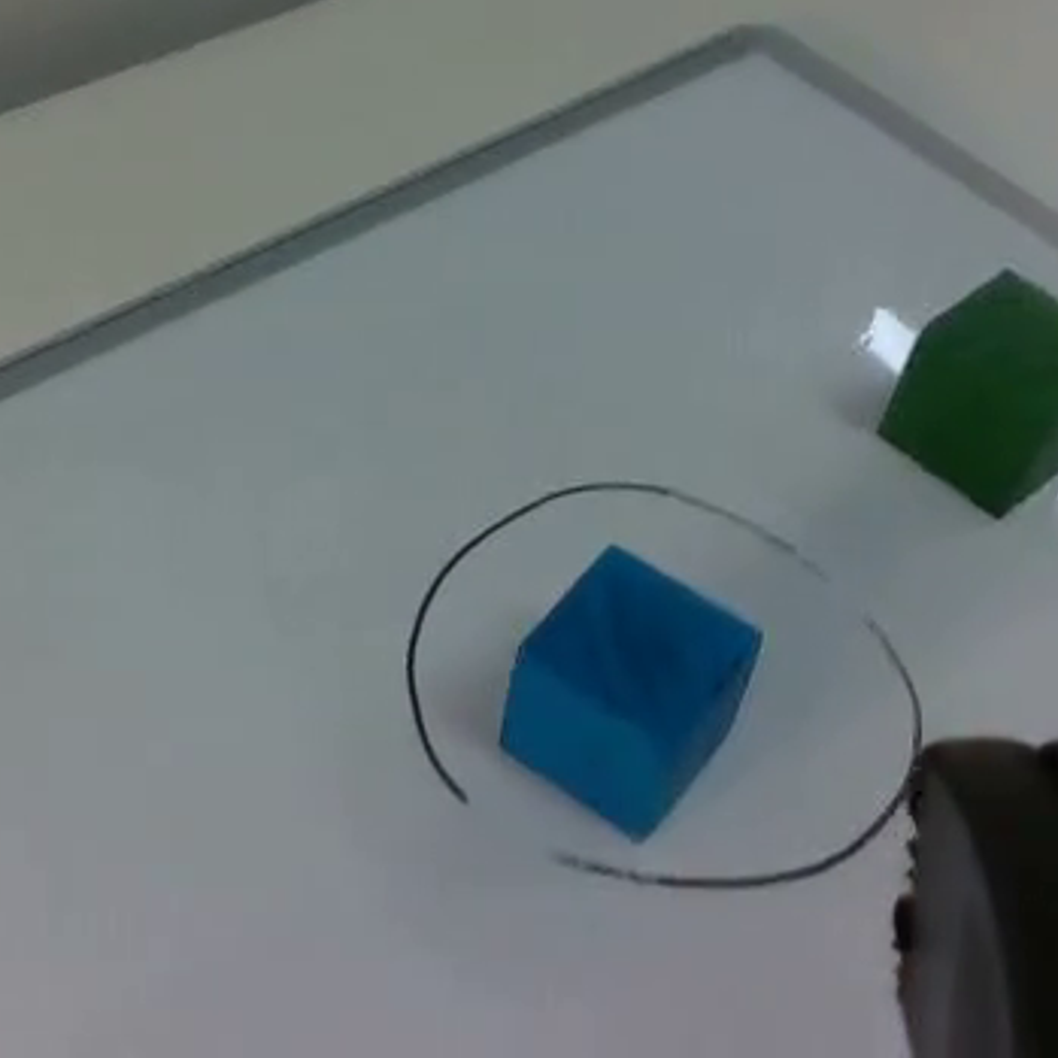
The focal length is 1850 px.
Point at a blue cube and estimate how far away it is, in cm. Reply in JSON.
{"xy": [632, 689], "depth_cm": 49.3}
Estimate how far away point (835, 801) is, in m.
0.53
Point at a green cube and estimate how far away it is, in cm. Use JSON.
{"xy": [1004, 392], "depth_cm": 58.2}
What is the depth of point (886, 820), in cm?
52.7
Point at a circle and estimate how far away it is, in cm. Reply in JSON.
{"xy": [419, 653], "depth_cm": 56.0}
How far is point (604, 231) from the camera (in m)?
0.70
